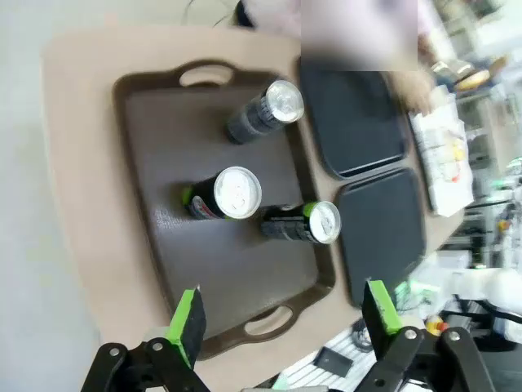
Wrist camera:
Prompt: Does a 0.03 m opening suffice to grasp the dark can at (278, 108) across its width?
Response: No

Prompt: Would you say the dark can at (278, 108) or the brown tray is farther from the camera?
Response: The brown tray

